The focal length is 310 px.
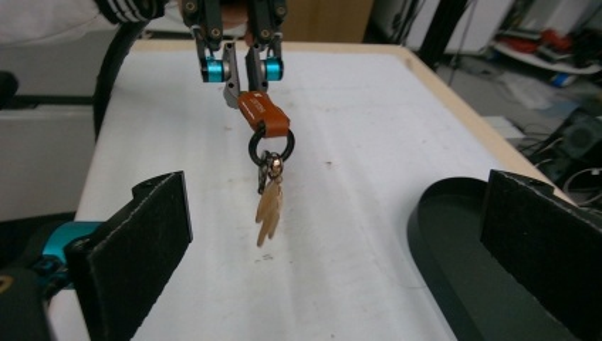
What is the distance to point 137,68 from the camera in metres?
0.468

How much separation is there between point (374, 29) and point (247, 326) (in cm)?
225.6

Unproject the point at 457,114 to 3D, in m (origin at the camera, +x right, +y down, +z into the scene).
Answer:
(0.274, -0.097, 0.536)

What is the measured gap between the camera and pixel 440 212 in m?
0.340

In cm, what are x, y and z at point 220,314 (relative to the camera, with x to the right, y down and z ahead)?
(-6.1, 11.0, 23.4)

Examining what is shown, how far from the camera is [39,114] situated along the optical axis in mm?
1281

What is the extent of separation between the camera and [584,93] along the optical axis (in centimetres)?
227.4

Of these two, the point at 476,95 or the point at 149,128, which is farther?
the point at 476,95

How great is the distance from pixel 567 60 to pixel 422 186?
2.817m

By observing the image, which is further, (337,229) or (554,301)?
(337,229)

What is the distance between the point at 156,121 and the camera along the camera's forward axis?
38.6 centimetres

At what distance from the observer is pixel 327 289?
0.853 feet

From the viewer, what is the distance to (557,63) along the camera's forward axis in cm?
228.1

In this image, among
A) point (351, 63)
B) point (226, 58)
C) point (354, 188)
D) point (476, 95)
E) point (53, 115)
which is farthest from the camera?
point (476, 95)

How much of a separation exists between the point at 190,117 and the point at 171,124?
2.7cm

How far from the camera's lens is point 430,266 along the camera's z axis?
268 millimetres

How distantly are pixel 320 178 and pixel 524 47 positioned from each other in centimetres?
279.1
